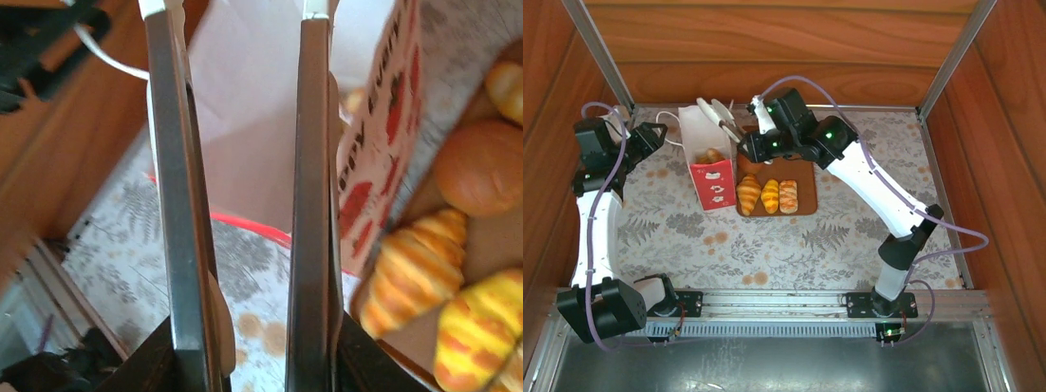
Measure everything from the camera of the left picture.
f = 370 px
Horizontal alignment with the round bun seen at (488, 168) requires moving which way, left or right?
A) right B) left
A)
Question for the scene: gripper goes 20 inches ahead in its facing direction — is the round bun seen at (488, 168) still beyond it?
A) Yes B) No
B)
